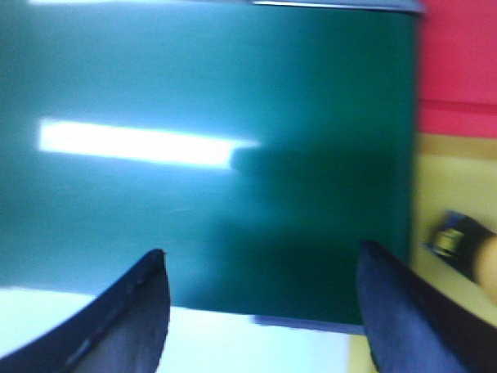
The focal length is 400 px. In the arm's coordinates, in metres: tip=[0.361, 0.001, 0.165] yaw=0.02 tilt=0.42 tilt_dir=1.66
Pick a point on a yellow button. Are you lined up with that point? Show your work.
Yellow button: pixel (491, 258)
Where the gripper would land: (273, 242)
Gap right in the image: about 0.100 m
Gap up in the image: about -0.008 m
Image right, in the arm's axes = (cos(yaw), sin(yaw)) = (cos(0.02), sin(0.02)) = (1.000, 0.020)
Image up, in the arm's axes = (-sin(yaw), cos(yaw)) = (-0.020, 1.000)
Move = gap right * image right + gap up * image up = 0.100 * (1.000, 0.020) + (-0.008) * (-0.020, 1.000) = (0.100, -0.006) m
Target = tip + move = (0.361, 0.001) + (0.100, -0.006) = (0.461, -0.005) m
Distance to move = sqrt(0.100^2 + (-0.006)^2) = 0.100 m
Lined up (within 0.02 m)? 0.100 >= 0.02, so no
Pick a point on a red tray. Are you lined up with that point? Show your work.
Red tray: pixel (470, 55)
Where the gripper would land: (273, 242)
Gap right in the image: about 0.127 m
Gap up in the image: about 0.107 m
Image right, in the arm's axes = (cos(yaw), sin(yaw)) = (cos(0.02), sin(0.02)) = (1.000, 0.020)
Image up, in the arm's axes = (-sin(yaw), cos(yaw)) = (-0.020, 1.000)
Move = gap right * image right + gap up * image up = 0.127 * (1.000, 0.020) + 0.107 * (-0.020, 1.000) = (0.125, 0.110) m
Target = tip + move = (0.361, 0.001) + (0.125, 0.110) = (0.486, 0.111) m
Distance to move = sqrt(0.125^2 + 0.110^2) = 0.167 m
Lined up (within 0.02 m)? 0.167 >= 0.02, so no
